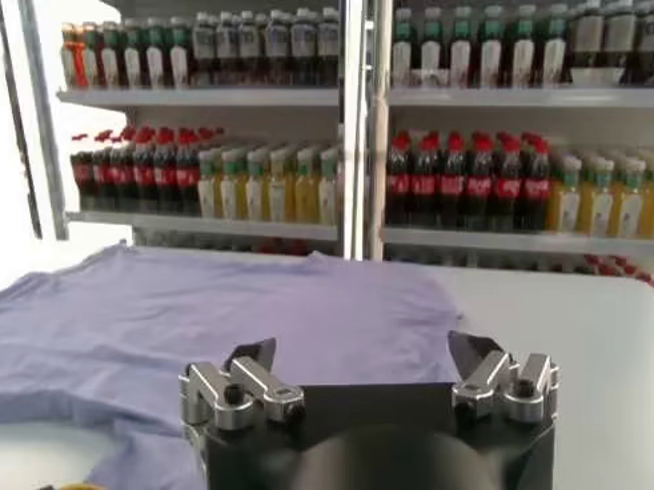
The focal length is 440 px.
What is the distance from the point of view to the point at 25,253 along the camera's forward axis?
21.36 inches

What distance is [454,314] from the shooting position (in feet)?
1.303

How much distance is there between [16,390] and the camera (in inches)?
12.01

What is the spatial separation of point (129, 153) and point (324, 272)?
2.021 ft

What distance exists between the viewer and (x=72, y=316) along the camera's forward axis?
15.96 inches

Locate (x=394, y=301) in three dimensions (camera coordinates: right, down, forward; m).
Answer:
(0.066, 0.054, 0.421)

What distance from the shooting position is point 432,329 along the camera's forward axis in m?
0.377

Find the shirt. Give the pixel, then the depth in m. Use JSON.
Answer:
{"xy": [164, 321], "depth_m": 0.395}

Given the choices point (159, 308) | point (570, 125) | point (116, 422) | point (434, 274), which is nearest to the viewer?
point (116, 422)

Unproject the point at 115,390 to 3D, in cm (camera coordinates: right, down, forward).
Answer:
(-14.7, 10.2, 31.4)

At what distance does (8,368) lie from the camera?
0.339m

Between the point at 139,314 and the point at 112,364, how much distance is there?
0.072 metres

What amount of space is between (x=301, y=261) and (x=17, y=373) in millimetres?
270

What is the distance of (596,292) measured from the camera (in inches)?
16.93

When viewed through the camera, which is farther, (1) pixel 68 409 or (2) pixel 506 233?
(2) pixel 506 233

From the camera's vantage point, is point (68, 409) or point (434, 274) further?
point (434, 274)

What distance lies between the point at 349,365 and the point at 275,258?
21.4 cm

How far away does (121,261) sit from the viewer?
0.515 metres
